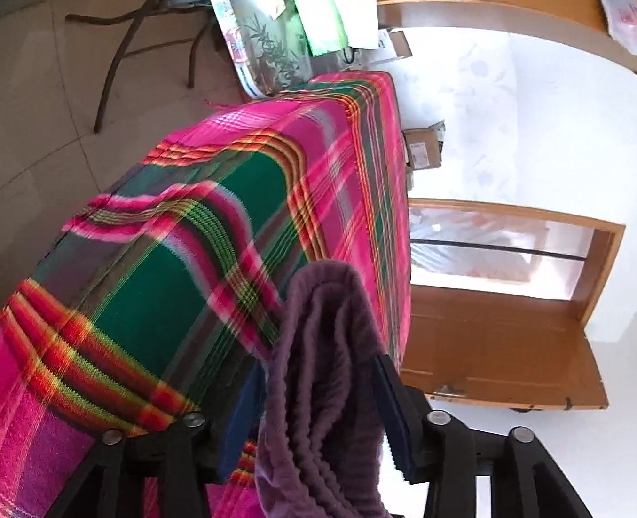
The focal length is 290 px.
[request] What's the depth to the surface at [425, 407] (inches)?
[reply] That's 3.1 in.
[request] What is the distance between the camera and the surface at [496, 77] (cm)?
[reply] About 99.1 cm from the camera.
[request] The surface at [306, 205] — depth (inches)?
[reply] The depth is 7.3 in.
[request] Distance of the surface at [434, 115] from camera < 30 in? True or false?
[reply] False
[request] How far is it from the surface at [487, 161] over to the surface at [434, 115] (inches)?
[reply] I get 14.2 in.
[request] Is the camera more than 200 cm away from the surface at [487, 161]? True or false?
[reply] False
